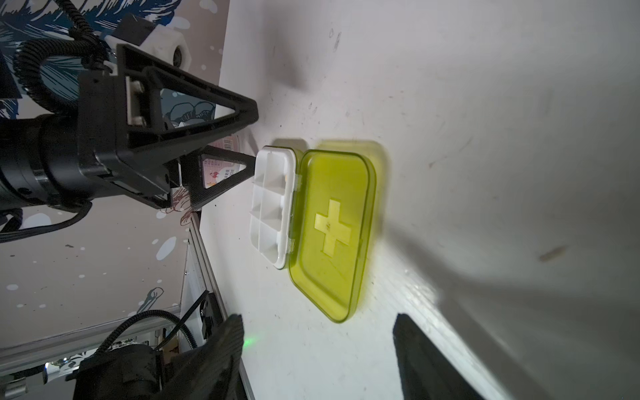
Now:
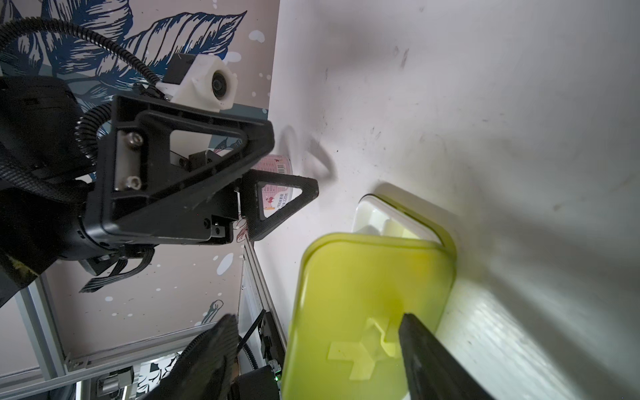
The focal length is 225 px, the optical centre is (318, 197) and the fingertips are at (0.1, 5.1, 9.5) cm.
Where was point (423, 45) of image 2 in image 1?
[354, 31]
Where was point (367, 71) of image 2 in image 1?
[308, 50]
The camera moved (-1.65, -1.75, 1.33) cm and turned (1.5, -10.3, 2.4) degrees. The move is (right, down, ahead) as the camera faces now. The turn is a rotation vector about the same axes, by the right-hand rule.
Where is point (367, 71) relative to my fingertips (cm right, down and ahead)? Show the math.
Match in image 1: (308, 50)
Lens distortion: small
Corrected for the turn = (308, 50) rotated by (-1.5, 10.3, -2.4) degrees = (342, 57)
Disparity in x = 342 − 367 = -25 px
Pixels from centre = 342 − 318 = 24 px
Depth = (focal length × move right − pixels from centre × move ahead) / disparity = (225 × (-1.65) − 24 × 1.33) / (-25) = (-371.25 − 31.92) / (-25) = -403.17 / (-25) = 16.1 cm
Right of the camera ≈ 3.5 cm
Down from the camera ≈ -8.4 cm
Offset = (right, down, depth) − fingertips = (3.5, -8.4, 16.1) − (0.1, 5.1, 9.5) = (3.4, -13.5, 6.6) cm
Between the fingers? no
